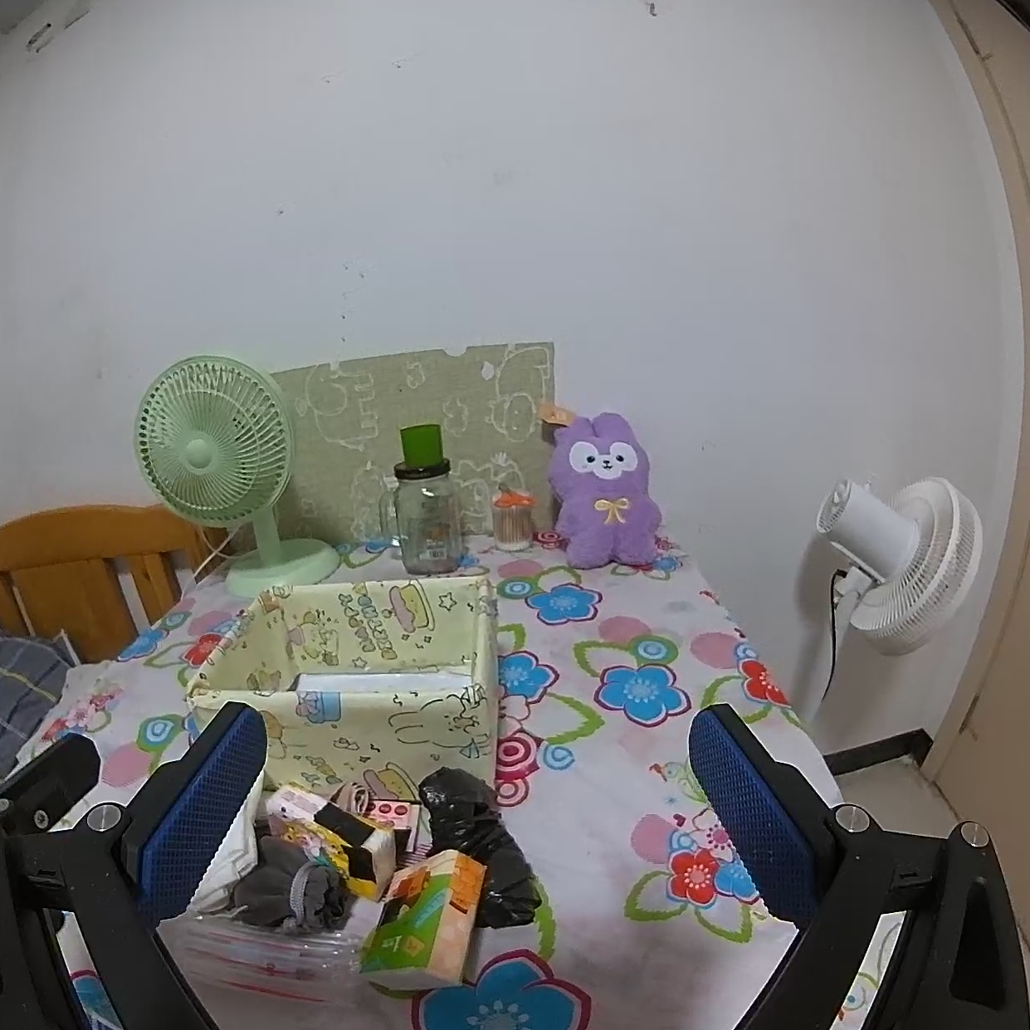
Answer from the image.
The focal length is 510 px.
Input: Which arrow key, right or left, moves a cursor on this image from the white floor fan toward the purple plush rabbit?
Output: left
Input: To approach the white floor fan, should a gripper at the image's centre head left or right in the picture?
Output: right
